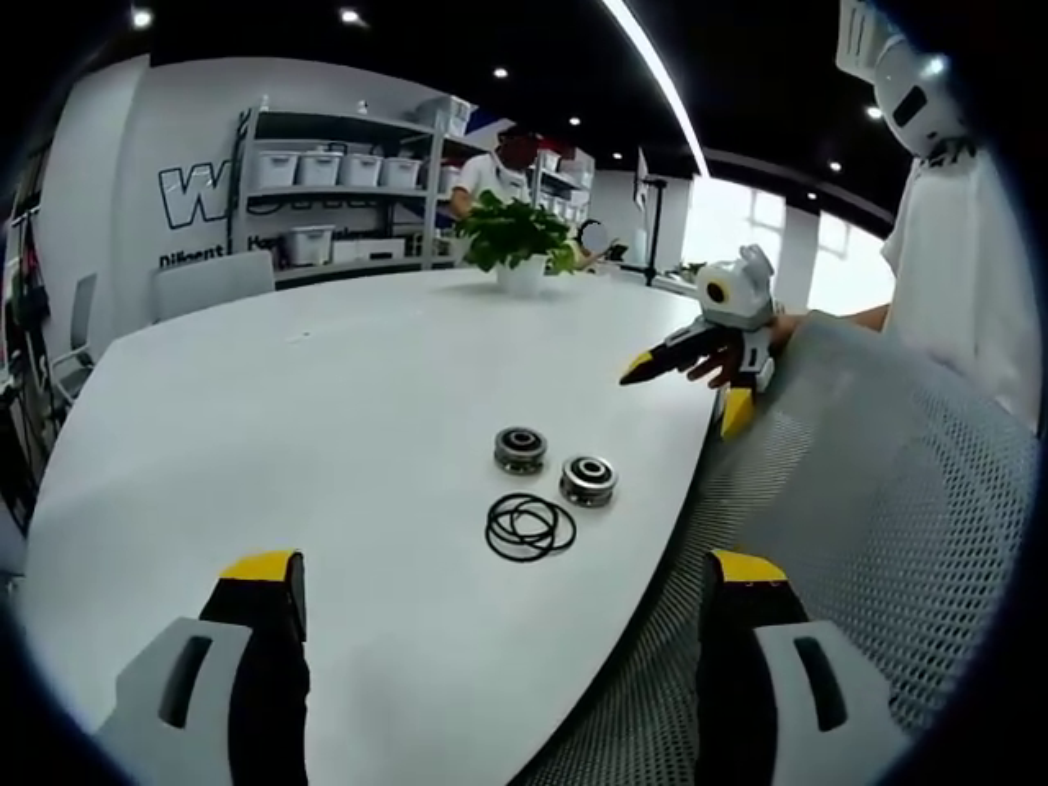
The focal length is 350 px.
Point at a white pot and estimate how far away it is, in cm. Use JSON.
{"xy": [521, 282], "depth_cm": 93.4}
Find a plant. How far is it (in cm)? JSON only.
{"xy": [514, 230], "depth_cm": 85.1}
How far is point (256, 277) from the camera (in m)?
0.878
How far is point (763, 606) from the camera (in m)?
0.062
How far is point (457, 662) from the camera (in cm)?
12.9
